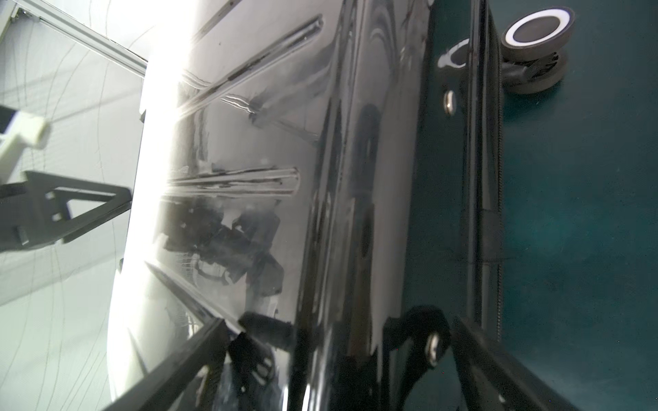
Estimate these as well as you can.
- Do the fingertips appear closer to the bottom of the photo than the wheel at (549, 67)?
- Yes.
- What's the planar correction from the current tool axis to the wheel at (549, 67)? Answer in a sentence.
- The sideways and vertical offset from the gripper's axis to the wheel at (549, 67) is 219 mm to the right and 99 mm up.
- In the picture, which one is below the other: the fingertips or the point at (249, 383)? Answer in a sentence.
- In the picture, the point at (249, 383) is below the fingertips.
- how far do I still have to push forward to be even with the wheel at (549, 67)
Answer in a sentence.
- Moving straight along its axis, the tool tip reaches the level of the wheel at (549, 67) after 203 mm.
